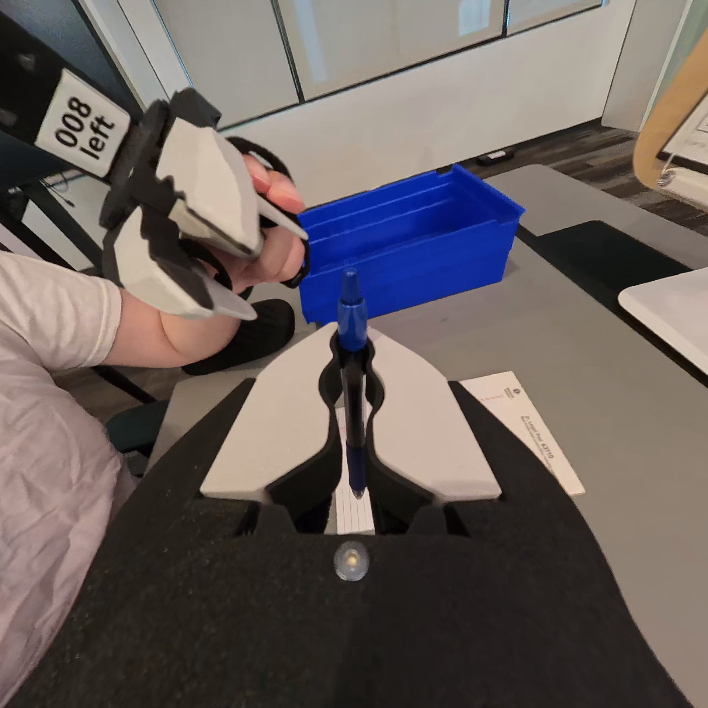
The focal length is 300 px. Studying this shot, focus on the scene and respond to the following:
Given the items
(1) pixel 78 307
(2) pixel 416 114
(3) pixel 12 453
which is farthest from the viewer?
(2) pixel 416 114

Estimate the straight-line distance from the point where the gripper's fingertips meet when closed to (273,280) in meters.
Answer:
0.097

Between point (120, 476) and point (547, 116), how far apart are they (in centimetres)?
360.9

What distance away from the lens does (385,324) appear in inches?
16.67

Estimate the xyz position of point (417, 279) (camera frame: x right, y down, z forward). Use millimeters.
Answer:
(84, -99, 393)

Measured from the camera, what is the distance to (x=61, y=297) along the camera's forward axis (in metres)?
0.298

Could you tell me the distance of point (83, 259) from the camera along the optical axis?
8.324ft

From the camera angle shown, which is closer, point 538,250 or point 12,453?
point 12,453

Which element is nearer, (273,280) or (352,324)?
(352,324)

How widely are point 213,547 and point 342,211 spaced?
539mm

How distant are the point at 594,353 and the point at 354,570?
0.368 meters

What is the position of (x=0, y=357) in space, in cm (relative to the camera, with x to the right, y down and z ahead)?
(-30.5, 0.3, 25.6)

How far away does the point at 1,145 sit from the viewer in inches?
44.96

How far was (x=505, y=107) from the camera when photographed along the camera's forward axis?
2.424 m

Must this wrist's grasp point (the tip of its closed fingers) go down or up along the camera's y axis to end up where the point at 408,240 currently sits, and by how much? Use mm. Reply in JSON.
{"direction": "up", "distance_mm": 201}

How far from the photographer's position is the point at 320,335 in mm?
116

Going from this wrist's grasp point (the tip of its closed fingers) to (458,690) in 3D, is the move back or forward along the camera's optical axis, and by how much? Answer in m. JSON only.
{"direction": "back", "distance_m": 0.106}

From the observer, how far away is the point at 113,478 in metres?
0.335

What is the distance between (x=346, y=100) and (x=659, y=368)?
2.762 metres

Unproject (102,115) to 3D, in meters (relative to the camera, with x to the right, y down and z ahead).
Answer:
(-0.134, -0.126, 0.158)

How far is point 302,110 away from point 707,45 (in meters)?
2.639

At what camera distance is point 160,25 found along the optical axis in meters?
1.839

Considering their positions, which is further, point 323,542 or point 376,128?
point 376,128

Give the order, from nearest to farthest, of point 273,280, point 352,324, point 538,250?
1. point 352,324
2. point 273,280
3. point 538,250

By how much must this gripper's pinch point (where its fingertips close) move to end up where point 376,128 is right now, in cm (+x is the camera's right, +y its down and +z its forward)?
(18.3, -180.3, 224.2)

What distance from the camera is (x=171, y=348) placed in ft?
1.274

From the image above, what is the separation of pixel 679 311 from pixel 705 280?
64 millimetres
